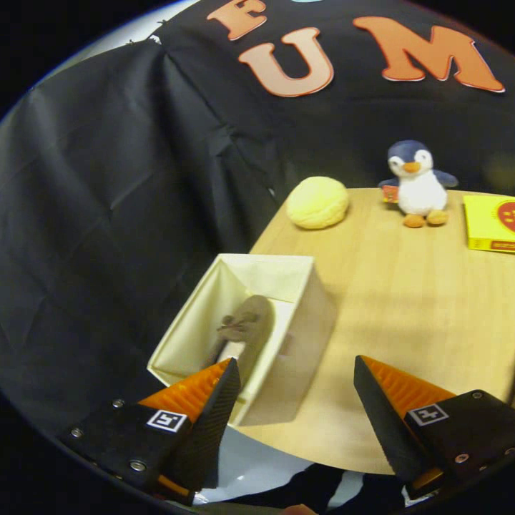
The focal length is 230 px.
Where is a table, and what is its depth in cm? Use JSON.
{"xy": [435, 307], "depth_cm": 35.4}
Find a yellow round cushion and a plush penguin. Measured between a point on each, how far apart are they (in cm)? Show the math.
Yellow round cushion: pixel (317, 202), depth ≈ 55.1 cm
Plush penguin: pixel (419, 184), depth ≈ 43.5 cm
Difference across the image ≈ 22.0 cm
Depth difference = 55.1 - 43.5 = 11.6 cm
Straight-line distance = sqrt(difference across the image^2 + depth difference^2) = sqrt(22.0^2 + 11.6^2) = 24.9 cm
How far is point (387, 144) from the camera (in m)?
0.588
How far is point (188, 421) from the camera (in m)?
0.065
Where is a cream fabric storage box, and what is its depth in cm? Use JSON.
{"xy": [295, 315], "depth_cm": 28.7}
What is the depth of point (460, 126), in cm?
39.7
